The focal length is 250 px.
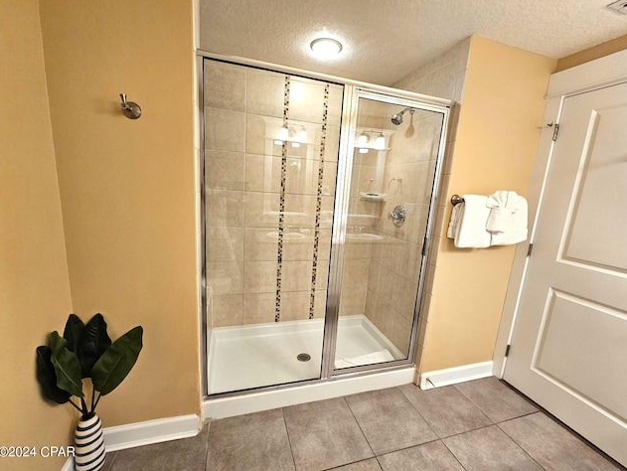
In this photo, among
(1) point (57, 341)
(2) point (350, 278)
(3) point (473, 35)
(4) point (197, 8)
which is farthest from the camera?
(2) point (350, 278)

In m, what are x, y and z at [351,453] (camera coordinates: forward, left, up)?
(1.31, -0.20, -1.15)

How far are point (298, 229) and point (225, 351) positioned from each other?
119cm

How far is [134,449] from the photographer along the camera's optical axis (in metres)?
1.27

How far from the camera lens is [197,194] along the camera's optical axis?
47.6 inches

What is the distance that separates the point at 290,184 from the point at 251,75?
2.85ft

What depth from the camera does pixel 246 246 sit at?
212cm

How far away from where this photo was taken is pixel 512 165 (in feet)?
5.47

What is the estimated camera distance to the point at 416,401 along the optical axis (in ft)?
5.53

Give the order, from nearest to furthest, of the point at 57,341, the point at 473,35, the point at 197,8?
the point at 57,341 → the point at 197,8 → the point at 473,35

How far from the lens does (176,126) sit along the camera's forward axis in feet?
3.57

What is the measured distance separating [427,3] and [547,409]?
2.54m

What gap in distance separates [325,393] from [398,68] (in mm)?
2442

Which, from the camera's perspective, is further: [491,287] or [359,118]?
[491,287]

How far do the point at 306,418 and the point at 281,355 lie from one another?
1.93ft

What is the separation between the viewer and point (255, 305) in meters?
2.28

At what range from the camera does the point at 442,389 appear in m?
1.82

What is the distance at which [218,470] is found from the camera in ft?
3.92

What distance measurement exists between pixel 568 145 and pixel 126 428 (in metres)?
2.99

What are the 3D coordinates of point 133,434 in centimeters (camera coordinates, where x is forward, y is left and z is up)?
(128, 92, -102)

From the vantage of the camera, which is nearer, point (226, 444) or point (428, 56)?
point (226, 444)

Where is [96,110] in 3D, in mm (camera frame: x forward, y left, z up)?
(1006, 882, 509)

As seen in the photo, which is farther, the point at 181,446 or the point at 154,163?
the point at 181,446
